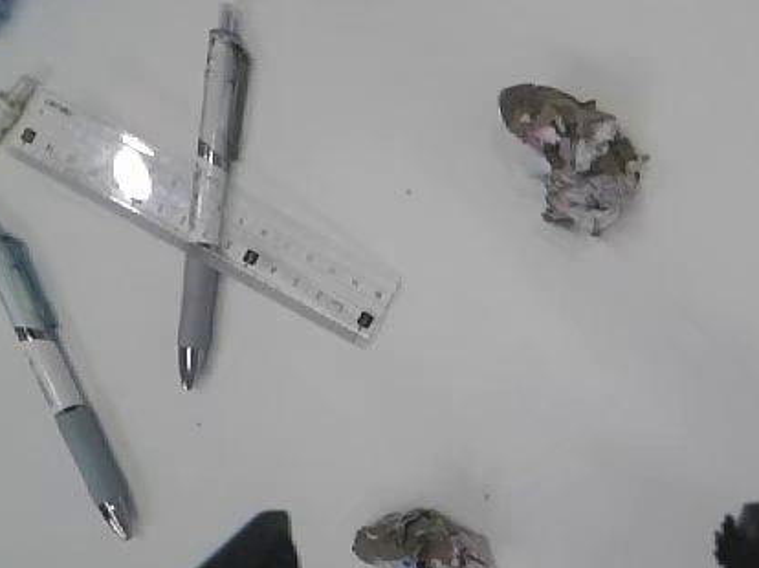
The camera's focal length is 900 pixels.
Which way must the camera pan, left or right, for the grey pen at (4, 251) to leave the frame without ever passing the middle?
Right
Rotate the picture 90 degrees clockwise. Does the grey pen at (4, 251) end up below or above the ruler at (310, 270)?
Above
